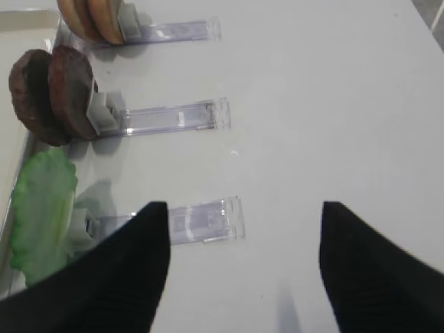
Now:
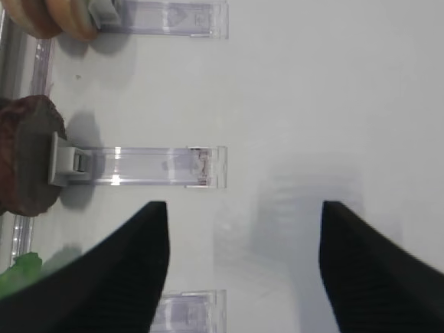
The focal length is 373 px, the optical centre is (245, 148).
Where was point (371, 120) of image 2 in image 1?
[343, 71]
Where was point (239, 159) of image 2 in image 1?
[239, 107]
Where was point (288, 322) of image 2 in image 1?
[302, 220]
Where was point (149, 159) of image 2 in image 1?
[165, 114]
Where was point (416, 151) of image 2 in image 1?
[386, 86]
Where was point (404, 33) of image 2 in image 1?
[354, 19]
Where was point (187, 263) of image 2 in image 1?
[203, 182]
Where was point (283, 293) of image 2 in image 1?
[293, 197]
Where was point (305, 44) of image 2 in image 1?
[280, 33]
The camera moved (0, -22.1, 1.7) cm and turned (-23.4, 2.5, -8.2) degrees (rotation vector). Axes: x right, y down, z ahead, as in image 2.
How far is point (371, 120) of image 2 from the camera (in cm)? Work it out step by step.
Match in image 1: (343, 71)
Lens distortion: small
With the camera's turn undone = (343, 71) rotated by (23.4, -2.5, 8.2) degrees = (366, -93)
Shift in y = -93 - 120 = -213 px
Pixels from centre = -93 - 148 = -241 px
Depth = (focal length * move down - pixels from centre * move ahead) / shift = (373 * (-22.1) - (-241) * 1.7) / (-213) = (-8243.3 - (-409.7)) / (-213) = -7833.6 / (-213) = 36.8 cm
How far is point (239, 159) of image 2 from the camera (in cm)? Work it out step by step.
Match in image 1: (239, 107)
Lens distortion: small
With the camera's turn undone = (239, 107) rotated by (23.4, -2.5, 8.2) degrees = (239, -66)
Shift in y = -66 - 159 = -225 px
Pixels from centre = -66 - 148 = -214 px
Depth = (focal length * move down - pixels from centre * move ahead) / shift = (373 * (-22.1) - (-214) * 1.7) / (-225) = (-8243.3 - (-363.8)) / (-225) = -7879.5 / (-225) = 35.0 cm
